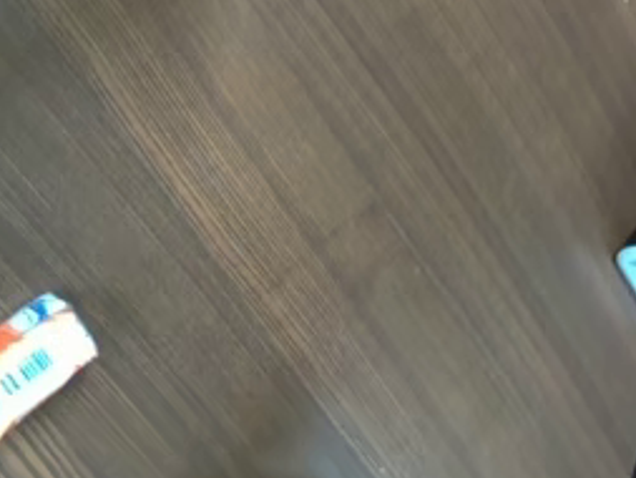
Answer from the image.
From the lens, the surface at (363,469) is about 0.499 m away.
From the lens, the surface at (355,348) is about 0.491 m away.
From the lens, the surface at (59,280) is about 0.400 m away.
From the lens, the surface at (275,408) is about 0.466 m away.
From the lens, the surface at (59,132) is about 0.394 m away.
